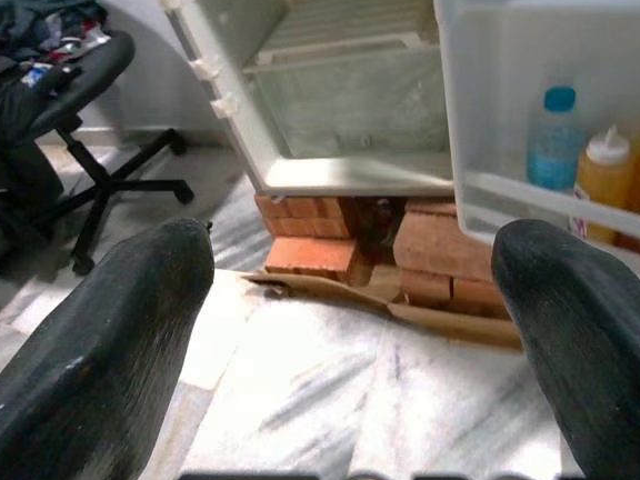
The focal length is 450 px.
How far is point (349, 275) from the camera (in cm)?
97.9
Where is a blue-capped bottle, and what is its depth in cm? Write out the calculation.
Location: (555, 139)
Edge pixels: (543, 187), (570, 86)
Size in pixels = sqrt((570 - 543)**2 + (187 - 86)**2) = 105 px
Physical size ~ 12.3 cm
Distance from the camera = focal length * physical size / size in pixels = 450 * 12.3 / 105 = 52.7 cm
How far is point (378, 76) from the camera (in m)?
0.778
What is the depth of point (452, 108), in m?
0.527
